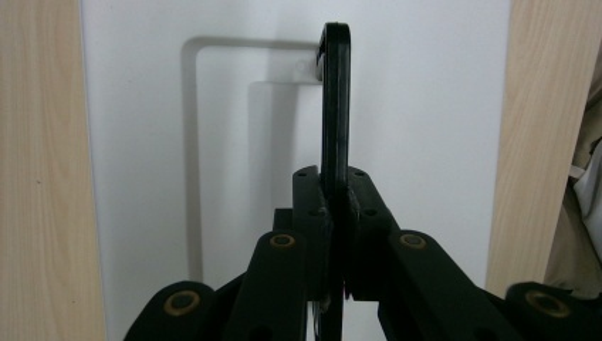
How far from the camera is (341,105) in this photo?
0.304 ft

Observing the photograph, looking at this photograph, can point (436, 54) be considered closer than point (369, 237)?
No

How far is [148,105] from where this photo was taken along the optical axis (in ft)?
0.961

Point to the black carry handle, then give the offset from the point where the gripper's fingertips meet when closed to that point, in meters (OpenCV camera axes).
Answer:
(335, 107), offset (0.001, -0.027, -0.021)

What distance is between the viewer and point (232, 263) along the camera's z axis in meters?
0.311

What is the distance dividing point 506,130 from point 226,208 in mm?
277

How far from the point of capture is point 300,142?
0.294 metres

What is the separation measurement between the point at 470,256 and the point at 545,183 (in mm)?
99

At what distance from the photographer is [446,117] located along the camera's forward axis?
0.288 metres

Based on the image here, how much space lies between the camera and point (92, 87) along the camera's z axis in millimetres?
290

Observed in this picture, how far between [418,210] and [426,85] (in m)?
0.119

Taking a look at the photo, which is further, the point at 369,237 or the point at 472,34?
the point at 472,34

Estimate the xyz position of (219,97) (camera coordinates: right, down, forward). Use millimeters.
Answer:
(-77, -69, 290)

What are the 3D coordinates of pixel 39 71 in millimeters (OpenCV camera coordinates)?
(-249, -94, 291)

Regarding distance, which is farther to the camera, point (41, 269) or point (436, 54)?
point (41, 269)

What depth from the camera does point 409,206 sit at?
0.300 m

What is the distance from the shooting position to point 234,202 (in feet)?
0.996

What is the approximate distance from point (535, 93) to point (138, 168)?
38.3 cm
